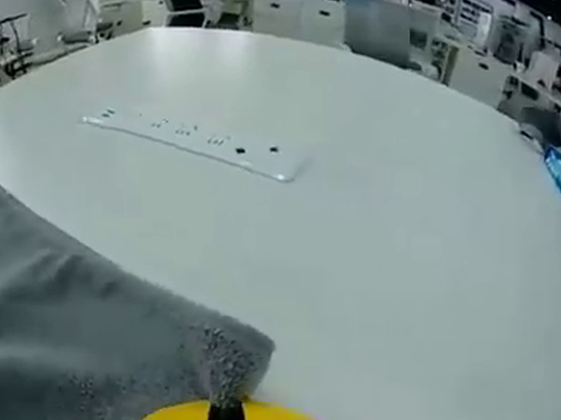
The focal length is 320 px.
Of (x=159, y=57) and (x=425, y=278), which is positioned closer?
(x=425, y=278)

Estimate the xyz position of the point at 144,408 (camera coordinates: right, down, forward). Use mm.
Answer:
(-60, 91, 117)

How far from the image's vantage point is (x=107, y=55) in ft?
2.02

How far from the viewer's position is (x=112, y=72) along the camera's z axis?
510 millimetres

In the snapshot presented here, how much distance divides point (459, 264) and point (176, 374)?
23.0cm

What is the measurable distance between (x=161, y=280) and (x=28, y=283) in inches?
3.70

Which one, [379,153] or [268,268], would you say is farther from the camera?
[379,153]

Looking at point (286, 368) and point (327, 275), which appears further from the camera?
point (327, 275)

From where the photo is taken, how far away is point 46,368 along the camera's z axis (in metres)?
0.12

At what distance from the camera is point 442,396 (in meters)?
0.16

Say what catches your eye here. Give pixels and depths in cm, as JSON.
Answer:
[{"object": "white desk", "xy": [402, 251], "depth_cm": 24.1}, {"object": "white power strip", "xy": [194, 142], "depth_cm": 31.9}, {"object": "towel", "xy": [19, 361], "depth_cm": 11.6}]

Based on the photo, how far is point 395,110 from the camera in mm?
465

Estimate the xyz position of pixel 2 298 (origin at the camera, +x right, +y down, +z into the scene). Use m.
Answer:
(-0.180, 0.053, 0.147)

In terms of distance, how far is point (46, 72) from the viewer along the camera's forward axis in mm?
557

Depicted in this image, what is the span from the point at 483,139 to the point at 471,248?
31.5 cm

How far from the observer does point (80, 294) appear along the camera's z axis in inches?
6.51

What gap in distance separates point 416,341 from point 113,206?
247mm

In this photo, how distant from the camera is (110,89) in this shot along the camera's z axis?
17.28 inches
